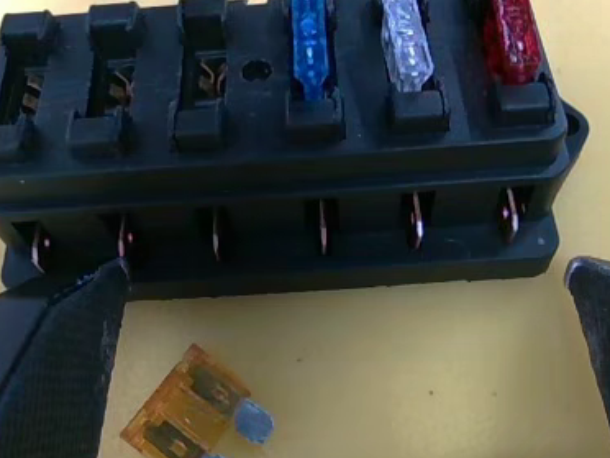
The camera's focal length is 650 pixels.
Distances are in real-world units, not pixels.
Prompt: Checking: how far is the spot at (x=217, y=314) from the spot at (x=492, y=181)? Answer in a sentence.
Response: The estimated distance from the spot at (x=492, y=181) to the spot at (x=217, y=314) is 5.1cm.

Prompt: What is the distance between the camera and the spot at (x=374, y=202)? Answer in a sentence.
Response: The distance between the camera and the spot at (x=374, y=202) comes out to 10.0cm.

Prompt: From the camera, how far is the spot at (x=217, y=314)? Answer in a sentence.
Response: The image puts the spot at (x=217, y=314) at a depth of 11.3cm.

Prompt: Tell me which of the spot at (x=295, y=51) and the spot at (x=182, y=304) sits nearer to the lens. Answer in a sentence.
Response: Comparing the spot at (x=295, y=51) and the spot at (x=182, y=304), the smaller distance from the camera belongs to the spot at (x=295, y=51).

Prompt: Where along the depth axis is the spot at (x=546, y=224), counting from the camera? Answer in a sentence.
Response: The spot at (x=546, y=224) sits 10.7cm from the camera.

